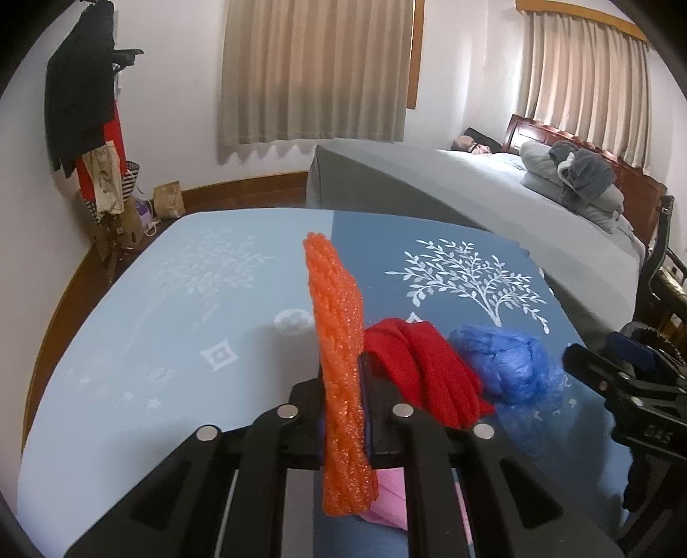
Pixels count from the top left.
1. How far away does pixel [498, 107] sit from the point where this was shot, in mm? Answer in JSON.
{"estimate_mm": 1911}
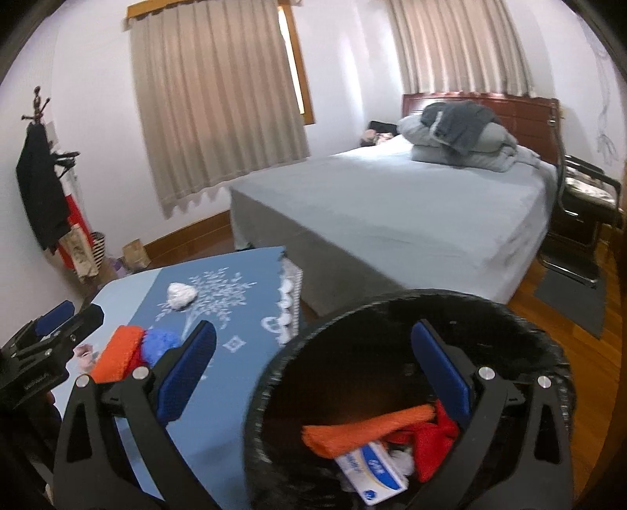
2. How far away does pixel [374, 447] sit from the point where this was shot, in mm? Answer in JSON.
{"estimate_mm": 204}
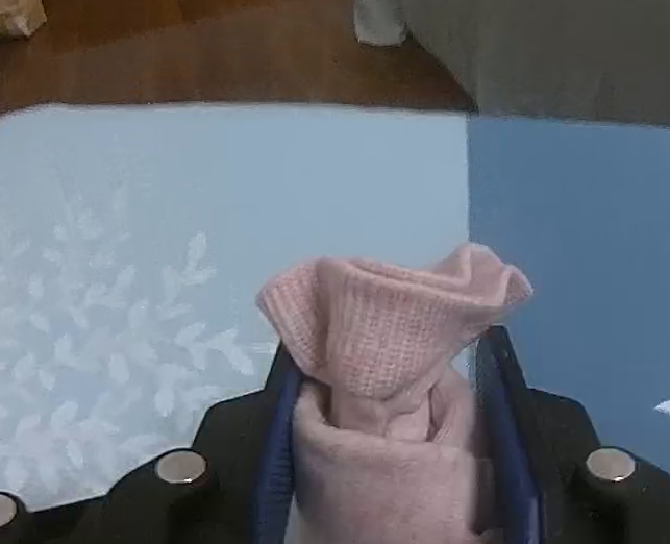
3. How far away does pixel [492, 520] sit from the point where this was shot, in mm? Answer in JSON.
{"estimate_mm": 90}
